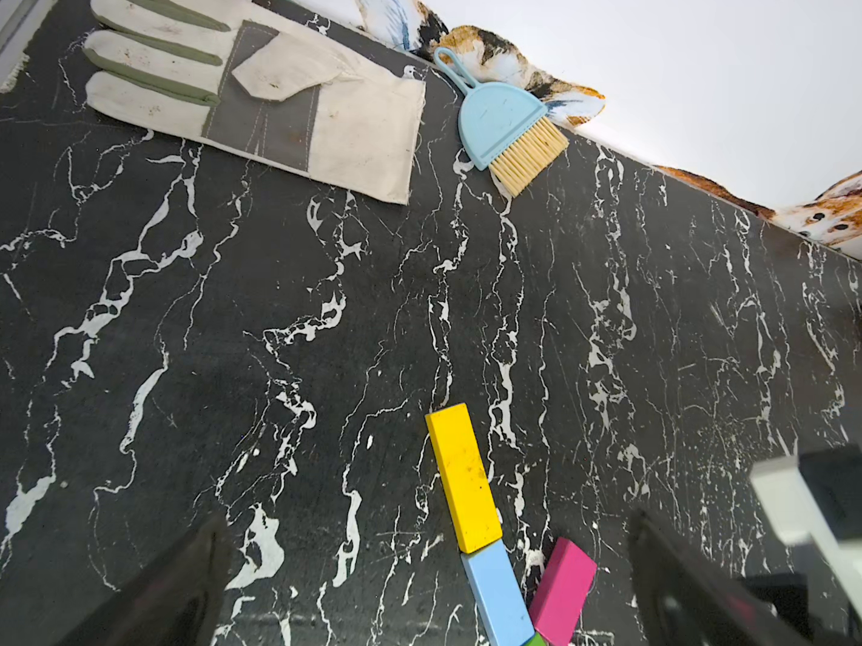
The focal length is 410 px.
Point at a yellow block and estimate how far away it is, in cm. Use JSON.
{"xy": [451, 431], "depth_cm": 29.6}
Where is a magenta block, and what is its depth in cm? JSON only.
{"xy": [556, 606], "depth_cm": 28.5}
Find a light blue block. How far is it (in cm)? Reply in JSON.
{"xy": [508, 623], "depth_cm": 27.1}
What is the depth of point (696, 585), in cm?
7.5
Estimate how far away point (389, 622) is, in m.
0.261
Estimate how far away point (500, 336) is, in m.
0.350
